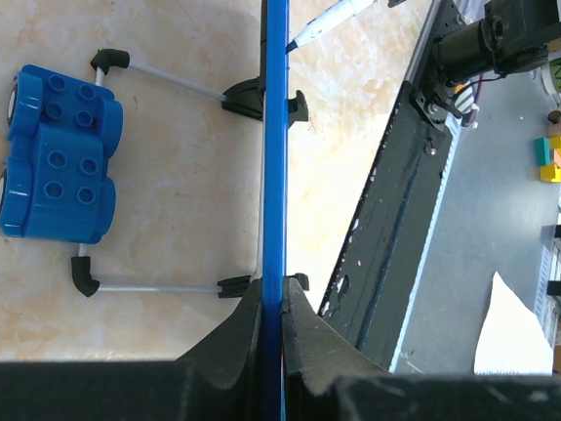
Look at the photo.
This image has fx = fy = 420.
the blue toy brick car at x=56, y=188 left-right relation to gripper: left
fingers to the marker forward along the gripper's pointing direction: 10.9 cm
left or right from the fingertips to the marker: right
the blue toy brick car distance to camera: 21.6 cm
